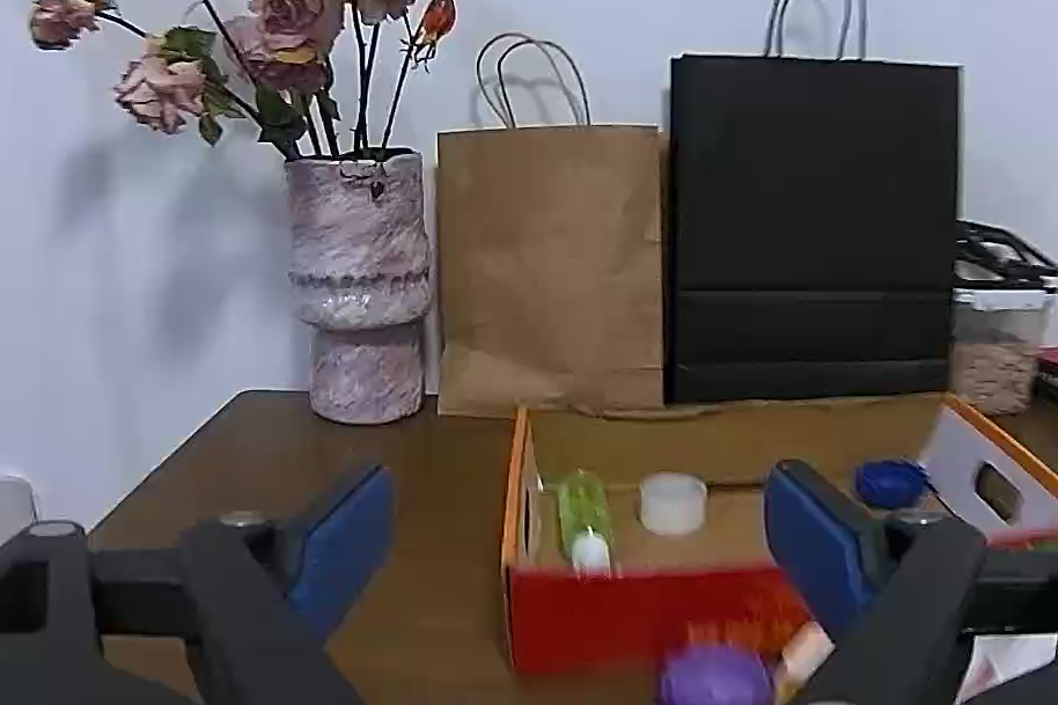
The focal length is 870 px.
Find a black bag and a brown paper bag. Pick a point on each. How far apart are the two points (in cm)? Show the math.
Black bag: pixel (814, 178), depth ≈ 70.7 cm
Brown paper bag: pixel (550, 220), depth ≈ 76.7 cm
Gap in the image plane ≈ 22.6 cm
Depth gap = 76.7 - 70.7 = 6.0 cm
Distance = √(gap in the image plane² + depth gap²) = √(22.6² + 6.0²) = 23.4 cm
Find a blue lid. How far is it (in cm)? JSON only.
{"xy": [884, 482], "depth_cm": 58.4}
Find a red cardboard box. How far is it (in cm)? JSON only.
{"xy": [704, 586], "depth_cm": 39.3}
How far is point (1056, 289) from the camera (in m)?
0.718
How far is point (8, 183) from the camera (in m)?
0.833
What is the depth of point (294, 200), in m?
0.718
